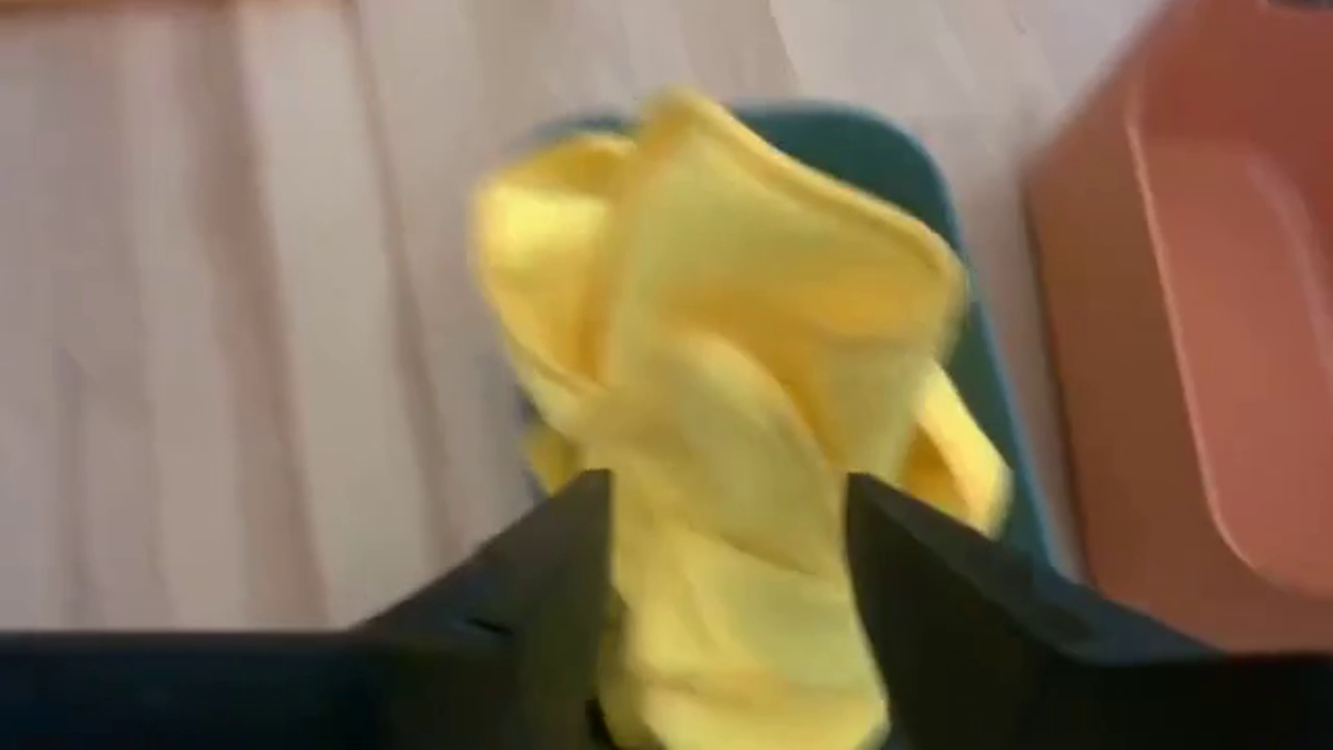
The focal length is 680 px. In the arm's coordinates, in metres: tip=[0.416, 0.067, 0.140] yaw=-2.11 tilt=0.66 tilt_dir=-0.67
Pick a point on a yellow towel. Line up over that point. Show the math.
Yellow towel: at (723, 298)
Where the gripper would land: (688, 525)
Gap right in the picture ≈ 0.006 m
Gap up in the picture ≈ 0.051 m
Picture right, in the arm's axes = (cos(yaw), sin(yaw)) = (cos(-2.11), sin(-2.11)) = (-0.513, -0.858)
Picture up, in the arm's axes = (-sin(yaw), cos(yaw)) = (0.858, -0.513)
Move = gap right × picture right + gap up × picture up = 0.006 × (-0.513, -0.858) + 0.051 × (0.858, -0.513) = (0.041, -0.031) m
Goal = tip + move = (0.416, 0.067) + (0.041, -0.031) = (0.457, 0.036) m
Length of the move = √(0.041² + (-0.031)²) = 0.051 m
Lined up before the move (within 0.02 m)? 0.051 ≥ 0.02, so no
